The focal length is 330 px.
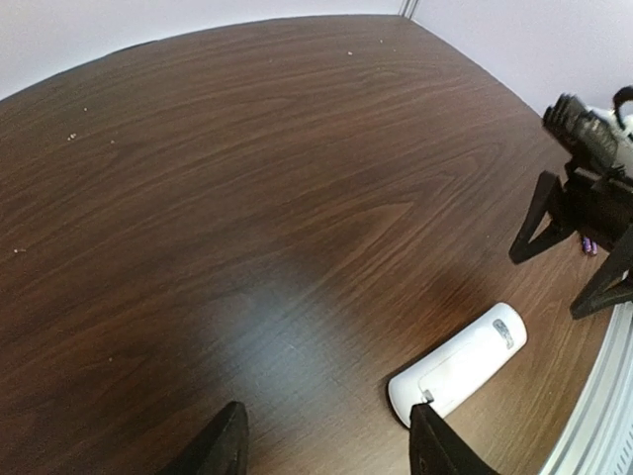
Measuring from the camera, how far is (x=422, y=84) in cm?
46.7

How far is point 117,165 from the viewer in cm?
26.7

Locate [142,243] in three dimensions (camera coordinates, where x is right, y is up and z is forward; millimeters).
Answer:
(-143, 3, 235)

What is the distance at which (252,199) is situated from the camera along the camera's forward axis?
0.28 metres

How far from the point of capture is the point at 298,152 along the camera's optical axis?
320 mm

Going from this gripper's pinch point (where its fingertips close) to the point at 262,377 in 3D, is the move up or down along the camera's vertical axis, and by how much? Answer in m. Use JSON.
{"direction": "down", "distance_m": 0.033}

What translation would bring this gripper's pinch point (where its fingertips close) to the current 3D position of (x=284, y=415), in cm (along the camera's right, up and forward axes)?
(-2.8, -5.6, 10.4)

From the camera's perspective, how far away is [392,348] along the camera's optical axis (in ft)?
0.78

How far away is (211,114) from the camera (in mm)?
326

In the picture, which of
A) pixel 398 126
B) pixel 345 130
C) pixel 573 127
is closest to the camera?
pixel 573 127

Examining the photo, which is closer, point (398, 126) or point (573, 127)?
point (573, 127)

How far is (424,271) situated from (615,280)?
0.519 feet

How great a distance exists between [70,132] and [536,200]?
1.505ft

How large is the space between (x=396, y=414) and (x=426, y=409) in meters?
0.15

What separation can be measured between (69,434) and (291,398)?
158mm

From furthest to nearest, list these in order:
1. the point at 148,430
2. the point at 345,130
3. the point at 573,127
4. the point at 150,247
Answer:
the point at 345,130
the point at 150,247
the point at 148,430
the point at 573,127

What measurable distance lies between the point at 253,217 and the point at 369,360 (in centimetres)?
14.6

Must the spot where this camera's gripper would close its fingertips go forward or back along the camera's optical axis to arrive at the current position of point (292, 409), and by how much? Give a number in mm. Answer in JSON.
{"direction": "forward", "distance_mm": 107}

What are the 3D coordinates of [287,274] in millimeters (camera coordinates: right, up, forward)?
(-29, -20, 250)

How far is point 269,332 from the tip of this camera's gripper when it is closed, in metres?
0.14

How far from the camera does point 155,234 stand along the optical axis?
242mm

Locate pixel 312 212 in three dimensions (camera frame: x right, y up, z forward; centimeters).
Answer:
(-1.1, 3.1, 28.6)

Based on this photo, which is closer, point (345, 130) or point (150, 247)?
point (150, 247)

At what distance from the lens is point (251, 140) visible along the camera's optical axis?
0.32 meters

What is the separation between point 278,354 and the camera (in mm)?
217

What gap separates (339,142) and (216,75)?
18.6cm

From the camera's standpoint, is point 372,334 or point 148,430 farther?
point 372,334
